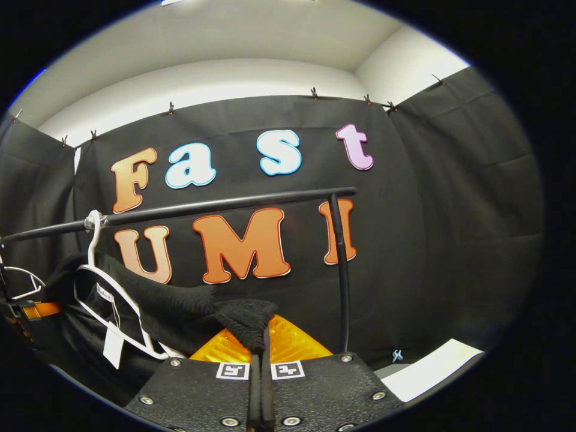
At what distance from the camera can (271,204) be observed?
30.0 centimetres

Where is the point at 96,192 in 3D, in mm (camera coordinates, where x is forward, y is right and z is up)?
(642, -1053, 164)

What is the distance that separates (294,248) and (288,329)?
0.705 m

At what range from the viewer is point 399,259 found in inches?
35.95

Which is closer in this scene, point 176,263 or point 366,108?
point 176,263

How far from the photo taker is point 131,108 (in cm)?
72.2

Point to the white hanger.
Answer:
[122, 297]

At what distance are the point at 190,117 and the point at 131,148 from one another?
384 millimetres

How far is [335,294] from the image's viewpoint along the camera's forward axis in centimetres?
83.1

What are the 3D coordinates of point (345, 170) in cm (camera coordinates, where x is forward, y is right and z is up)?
(88.8, 28.9, 25.4)

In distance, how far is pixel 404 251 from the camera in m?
0.923

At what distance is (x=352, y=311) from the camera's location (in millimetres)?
835

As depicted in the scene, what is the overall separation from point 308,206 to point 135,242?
0.842 meters

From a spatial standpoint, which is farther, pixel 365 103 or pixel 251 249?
pixel 365 103

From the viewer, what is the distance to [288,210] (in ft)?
2.661

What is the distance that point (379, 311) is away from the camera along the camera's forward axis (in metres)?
0.871

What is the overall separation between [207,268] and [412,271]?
3.733 ft

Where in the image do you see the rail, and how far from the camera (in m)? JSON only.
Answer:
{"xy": [206, 207], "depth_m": 0.254}
